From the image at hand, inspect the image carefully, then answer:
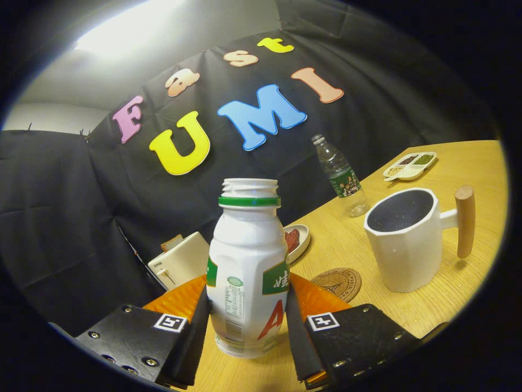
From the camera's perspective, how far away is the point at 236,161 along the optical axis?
0.760m

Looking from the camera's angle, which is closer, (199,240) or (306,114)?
(199,240)

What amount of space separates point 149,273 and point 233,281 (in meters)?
0.974

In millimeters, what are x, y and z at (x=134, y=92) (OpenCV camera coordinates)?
(-852, -841, 778)

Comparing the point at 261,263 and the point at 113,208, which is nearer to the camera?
the point at 261,263

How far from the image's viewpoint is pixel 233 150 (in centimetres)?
75.9

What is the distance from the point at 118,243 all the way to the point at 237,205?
97.8 cm

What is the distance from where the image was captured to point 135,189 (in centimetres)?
77.0

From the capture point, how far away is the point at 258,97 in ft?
2.408

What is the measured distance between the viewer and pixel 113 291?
0.488 meters

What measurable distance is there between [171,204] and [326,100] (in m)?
0.939

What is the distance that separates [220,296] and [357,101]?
0.984m

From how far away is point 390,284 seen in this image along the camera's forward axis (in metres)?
0.128

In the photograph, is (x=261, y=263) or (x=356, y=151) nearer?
(x=261, y=263)

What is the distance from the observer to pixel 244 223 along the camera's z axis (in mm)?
97

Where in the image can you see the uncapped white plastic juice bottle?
(247,272)

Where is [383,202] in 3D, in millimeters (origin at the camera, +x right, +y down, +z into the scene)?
(141, 6, 169)

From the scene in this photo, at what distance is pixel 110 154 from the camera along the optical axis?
0.766m
